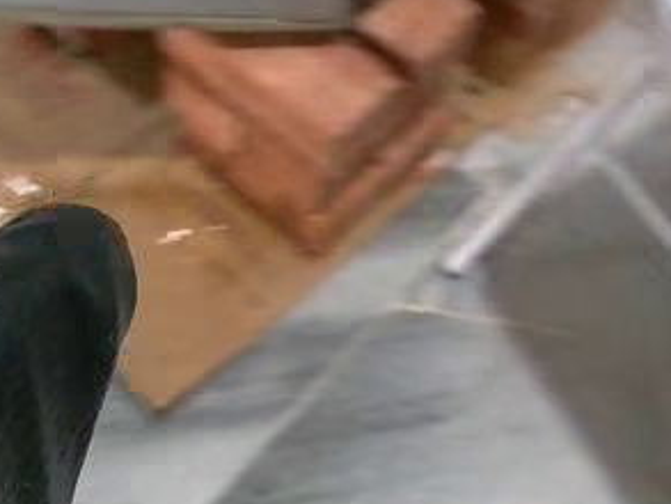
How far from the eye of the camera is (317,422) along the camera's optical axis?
82.3 centimetres

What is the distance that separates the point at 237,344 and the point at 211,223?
0.422ft

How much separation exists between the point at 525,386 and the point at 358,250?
0.663 feet

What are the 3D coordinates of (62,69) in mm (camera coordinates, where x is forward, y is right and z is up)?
(987, -291, 194)

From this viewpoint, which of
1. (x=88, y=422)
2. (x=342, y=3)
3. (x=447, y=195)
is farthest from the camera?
(x=447, y=195)

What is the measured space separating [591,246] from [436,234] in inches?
6.19

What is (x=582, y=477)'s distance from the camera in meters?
0.820

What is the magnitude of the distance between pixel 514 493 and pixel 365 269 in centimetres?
24.5

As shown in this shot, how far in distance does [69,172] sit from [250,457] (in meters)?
0.336

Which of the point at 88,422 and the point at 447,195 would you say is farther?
the point at 447,195

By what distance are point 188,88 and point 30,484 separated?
80.1 cm

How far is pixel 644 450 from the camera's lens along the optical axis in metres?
0.836

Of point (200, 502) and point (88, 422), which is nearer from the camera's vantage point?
point (88, 422)

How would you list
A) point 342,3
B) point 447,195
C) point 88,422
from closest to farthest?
point 88,422
point 342,3
point 447,195

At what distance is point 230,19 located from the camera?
2.515 ft

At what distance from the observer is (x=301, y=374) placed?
0.842 metres

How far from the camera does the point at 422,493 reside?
801mm

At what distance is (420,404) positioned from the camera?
0.838 meters

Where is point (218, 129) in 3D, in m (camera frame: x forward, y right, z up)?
(0.865, -0.110, 0.114)

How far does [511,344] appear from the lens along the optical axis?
87.1cm

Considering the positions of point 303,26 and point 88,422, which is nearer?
point 88,422

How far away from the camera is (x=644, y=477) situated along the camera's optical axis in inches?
32.46

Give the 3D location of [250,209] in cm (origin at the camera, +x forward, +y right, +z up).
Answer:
(91.1, -8.4, 4.2)
